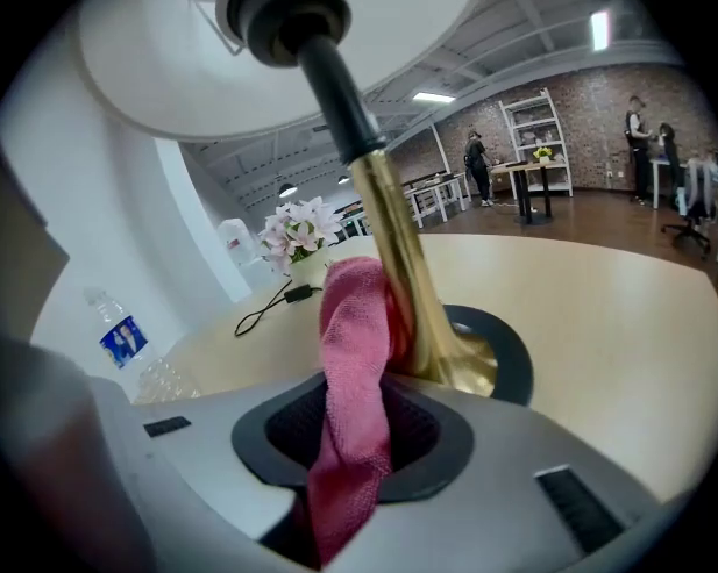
A string stretched from the point at (303, 245) to the lamp near (386, 234) would measure 0.28 m.
The camera is separated from the lamp near (386, 234) by 0.06 m.
Comparing the point at (404, 145) with the point at (393, 409), the nearer to the camera is the point at (393, 409).
Looking at the cloth near (354, 328) and the point at (318, 184), the camera sits closer to the cloth near (354, 328).
The actual distance between the point at (477, 149) and the cloth near (354, 328) is close to 4.28 m.
The distance from the point at (393, 409) to the point at (442, 229) is 3.17 m.
Along the camera's viewing axis, the point at (226, 173) is 2.89 m out.
Along the camera's viewing axis, the point at (303, 245) is 0.32 m out.
